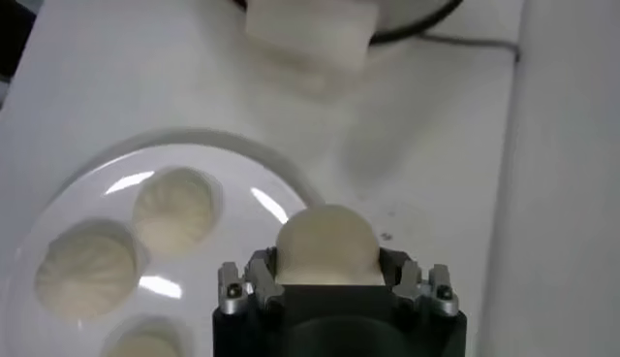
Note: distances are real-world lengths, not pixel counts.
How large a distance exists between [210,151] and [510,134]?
420 mm

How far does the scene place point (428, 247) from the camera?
450mm

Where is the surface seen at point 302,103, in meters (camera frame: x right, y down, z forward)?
(-0.015, -0.102, 0.426)

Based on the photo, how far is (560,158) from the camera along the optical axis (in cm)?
36.9

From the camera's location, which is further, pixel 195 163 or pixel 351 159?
pixel 351 159

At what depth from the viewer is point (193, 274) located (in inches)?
14.74

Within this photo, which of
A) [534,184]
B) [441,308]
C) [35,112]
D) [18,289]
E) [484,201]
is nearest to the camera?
[441,308]

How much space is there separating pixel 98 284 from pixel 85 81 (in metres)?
0.232

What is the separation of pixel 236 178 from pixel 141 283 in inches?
6.32

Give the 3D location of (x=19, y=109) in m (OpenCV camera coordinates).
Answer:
(-0.326, -0.078, 0.349)

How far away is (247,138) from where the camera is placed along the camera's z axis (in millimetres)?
405

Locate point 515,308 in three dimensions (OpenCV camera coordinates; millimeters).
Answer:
(244, 155, 380)

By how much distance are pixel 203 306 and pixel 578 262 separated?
410 mm

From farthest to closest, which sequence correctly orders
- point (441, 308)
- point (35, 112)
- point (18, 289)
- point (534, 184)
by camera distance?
point (534, 184), point (35, 112), point (18, 289), point (441, 308)

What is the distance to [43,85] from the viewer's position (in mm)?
357

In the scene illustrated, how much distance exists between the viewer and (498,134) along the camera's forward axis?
487 mm

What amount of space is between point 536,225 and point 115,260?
1.623ft

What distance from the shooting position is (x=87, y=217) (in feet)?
1.128

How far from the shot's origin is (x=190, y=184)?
369 millimetres

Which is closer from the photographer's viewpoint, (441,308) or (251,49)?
(441,308)

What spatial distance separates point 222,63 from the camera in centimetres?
40.6

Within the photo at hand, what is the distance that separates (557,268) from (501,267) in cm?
8.0

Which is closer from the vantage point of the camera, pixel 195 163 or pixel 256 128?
pixel 195 163
